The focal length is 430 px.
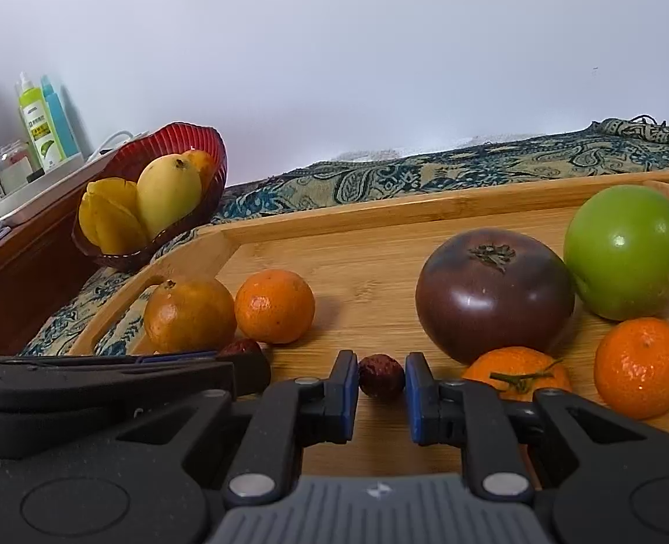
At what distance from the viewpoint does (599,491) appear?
48 mm

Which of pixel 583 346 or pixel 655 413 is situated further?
pixel 583 346

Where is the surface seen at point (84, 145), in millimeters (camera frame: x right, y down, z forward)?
(-518, -249, 758)

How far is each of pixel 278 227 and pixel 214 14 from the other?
1.381ft

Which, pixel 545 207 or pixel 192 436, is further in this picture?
pixel 545 207

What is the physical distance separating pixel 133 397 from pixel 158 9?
0.68 m

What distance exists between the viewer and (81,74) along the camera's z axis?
2.184 ft

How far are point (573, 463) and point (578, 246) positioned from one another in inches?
4.75

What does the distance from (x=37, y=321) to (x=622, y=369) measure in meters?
0.59

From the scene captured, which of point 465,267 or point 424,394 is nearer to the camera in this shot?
point 424,394

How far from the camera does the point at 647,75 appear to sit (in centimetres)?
40.8

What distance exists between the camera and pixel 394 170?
0.41 m

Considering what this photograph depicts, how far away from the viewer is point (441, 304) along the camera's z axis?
161 millimetres

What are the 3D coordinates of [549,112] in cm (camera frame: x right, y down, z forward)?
(27.5, -20.6, 48.5)

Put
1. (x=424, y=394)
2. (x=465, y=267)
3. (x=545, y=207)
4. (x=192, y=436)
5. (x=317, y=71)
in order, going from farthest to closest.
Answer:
1. (x=317, y=71)
2. (x=545, y=207)
3. (x=465, y=267)
4. (x=424, y=394)
5. (x=192, y=436)

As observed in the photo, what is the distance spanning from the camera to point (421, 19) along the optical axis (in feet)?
1.55

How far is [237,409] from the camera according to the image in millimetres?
91

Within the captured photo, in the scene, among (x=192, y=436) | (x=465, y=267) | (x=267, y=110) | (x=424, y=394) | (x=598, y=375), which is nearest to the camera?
(x=192, y=436)

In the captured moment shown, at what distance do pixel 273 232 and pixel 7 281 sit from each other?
1.211 feet

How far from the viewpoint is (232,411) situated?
0.291ft

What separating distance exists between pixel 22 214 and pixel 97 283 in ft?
0.51

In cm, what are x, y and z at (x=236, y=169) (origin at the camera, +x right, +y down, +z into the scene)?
(-16.2, -16.5, 68.3)

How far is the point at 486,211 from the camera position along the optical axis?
0.904 feet
